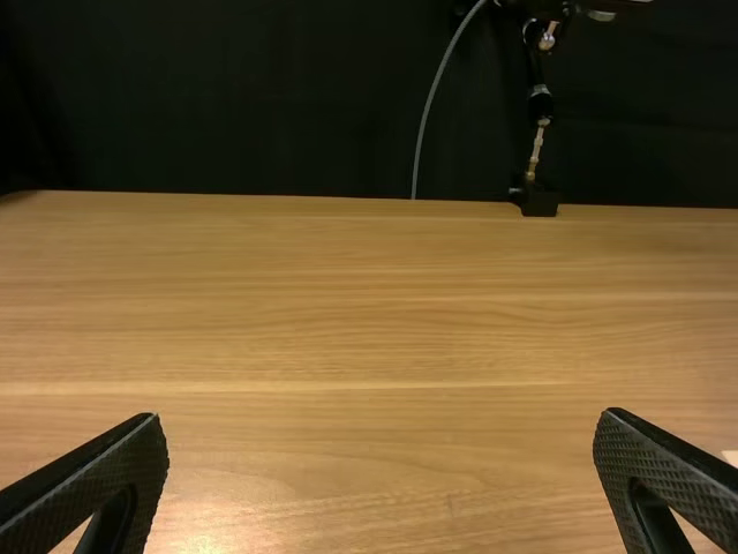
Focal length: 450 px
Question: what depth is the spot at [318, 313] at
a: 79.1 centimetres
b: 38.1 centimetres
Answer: b

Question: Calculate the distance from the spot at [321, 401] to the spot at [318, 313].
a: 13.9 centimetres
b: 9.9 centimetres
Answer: b

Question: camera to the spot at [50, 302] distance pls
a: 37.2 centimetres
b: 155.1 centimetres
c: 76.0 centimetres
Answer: a

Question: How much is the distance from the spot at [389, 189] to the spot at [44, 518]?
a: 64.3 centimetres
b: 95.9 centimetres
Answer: a

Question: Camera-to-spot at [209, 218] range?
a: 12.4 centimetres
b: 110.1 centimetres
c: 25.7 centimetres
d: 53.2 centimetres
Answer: d

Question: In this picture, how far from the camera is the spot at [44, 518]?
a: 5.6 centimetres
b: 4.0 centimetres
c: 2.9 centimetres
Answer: a

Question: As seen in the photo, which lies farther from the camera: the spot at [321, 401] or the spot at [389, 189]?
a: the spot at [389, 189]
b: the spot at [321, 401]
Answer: a

